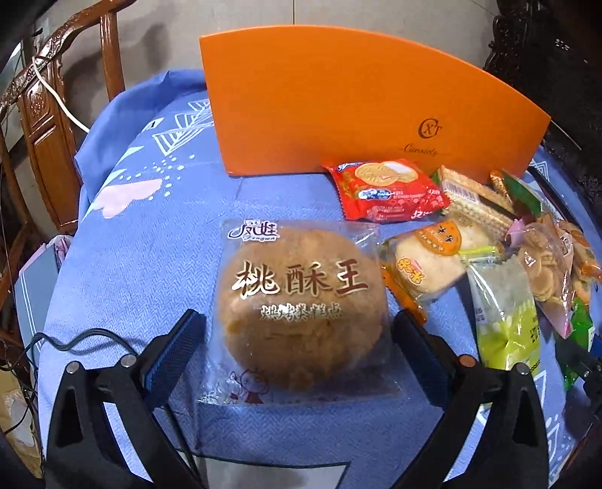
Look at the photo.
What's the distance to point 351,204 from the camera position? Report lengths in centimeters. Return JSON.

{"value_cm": 13.6}

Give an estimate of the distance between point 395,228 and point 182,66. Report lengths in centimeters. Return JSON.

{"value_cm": 52.8}

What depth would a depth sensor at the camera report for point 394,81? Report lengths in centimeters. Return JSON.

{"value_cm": 11.3}

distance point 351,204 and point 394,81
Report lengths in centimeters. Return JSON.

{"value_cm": 9.1}

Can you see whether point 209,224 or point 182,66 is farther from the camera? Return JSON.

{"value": "point 182,66"}

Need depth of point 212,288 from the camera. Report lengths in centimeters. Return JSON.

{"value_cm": 12.5}

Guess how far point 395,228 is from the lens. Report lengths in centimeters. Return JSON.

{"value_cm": 15.0}

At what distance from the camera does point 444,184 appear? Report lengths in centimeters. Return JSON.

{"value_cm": 15.1}

